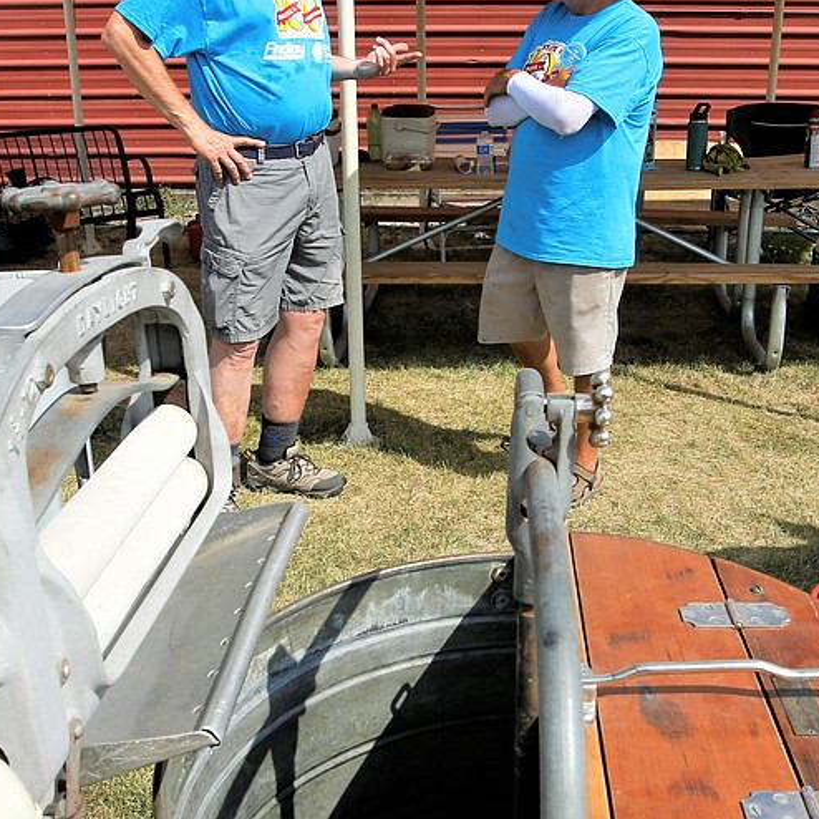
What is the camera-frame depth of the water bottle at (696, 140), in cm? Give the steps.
Edge pixels: (700, 101), (694, 170)
Actual size across the line of sight ≈ 38.0 cm
Size in the image = √((700 - 694)² + (170 - 101)²) = 69 px
Focal length ≈ 1090 px
Depth = focal length · actual size / size in the image = 1090 · 38.0 / 69 = 600.3 cm
